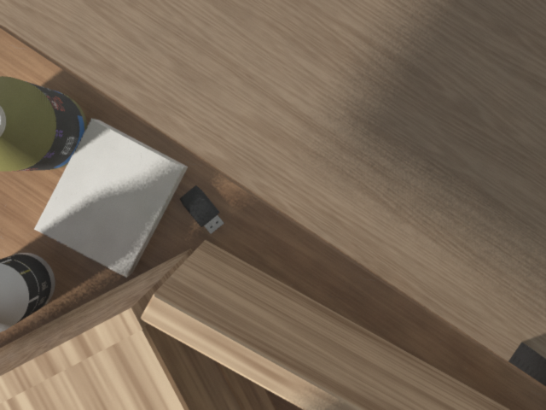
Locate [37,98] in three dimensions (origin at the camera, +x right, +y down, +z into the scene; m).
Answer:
(-0.160, -0.072, 0.712)

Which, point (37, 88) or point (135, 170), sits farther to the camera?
point (135, 170)

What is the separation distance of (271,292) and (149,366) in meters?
0.260

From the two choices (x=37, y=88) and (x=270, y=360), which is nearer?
(x=270, y=360)

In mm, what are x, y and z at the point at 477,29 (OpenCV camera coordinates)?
(323, -277, 1650)

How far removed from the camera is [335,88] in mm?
1654

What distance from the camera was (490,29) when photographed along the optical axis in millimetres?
1649

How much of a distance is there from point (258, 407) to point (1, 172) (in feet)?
0.936

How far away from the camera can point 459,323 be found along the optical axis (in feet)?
5.473

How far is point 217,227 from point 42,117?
19.8cm

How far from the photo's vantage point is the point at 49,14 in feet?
5.421

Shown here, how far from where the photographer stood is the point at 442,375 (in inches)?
32.93

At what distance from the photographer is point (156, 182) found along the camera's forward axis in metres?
0.823

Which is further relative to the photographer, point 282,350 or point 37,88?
point 37,88

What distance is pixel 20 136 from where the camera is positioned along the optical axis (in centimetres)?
69.1

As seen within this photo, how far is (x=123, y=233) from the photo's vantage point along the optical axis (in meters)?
0.825

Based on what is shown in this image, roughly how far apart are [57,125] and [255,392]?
10.84 inches
